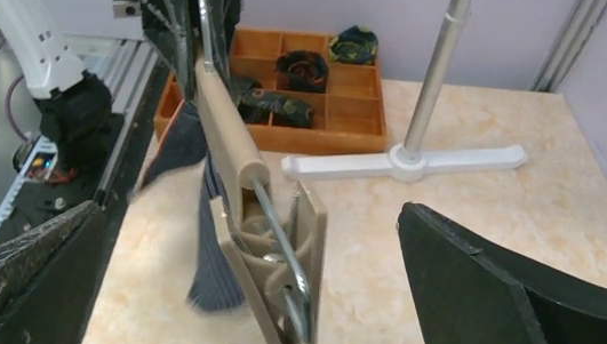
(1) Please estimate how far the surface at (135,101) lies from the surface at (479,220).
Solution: ~56.5 cm
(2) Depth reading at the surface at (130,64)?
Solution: ~86.8 cm
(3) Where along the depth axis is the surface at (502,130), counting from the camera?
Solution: ~84.1 cm
